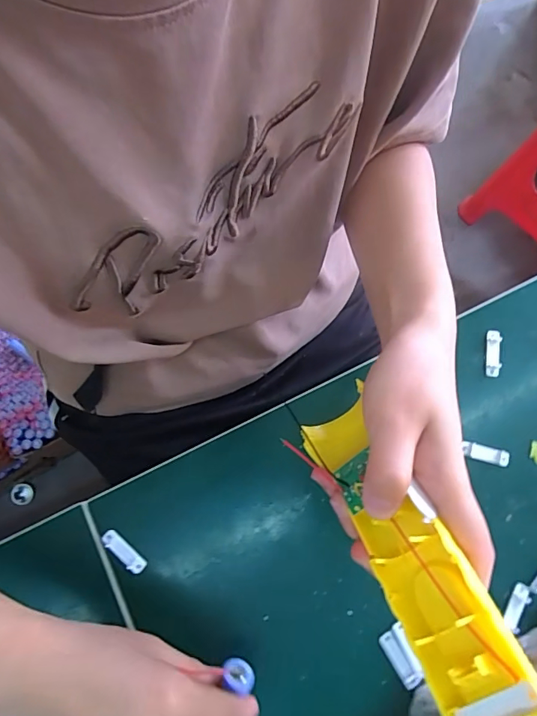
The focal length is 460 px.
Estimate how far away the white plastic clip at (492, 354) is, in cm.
37.7
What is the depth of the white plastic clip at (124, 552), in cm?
33.8
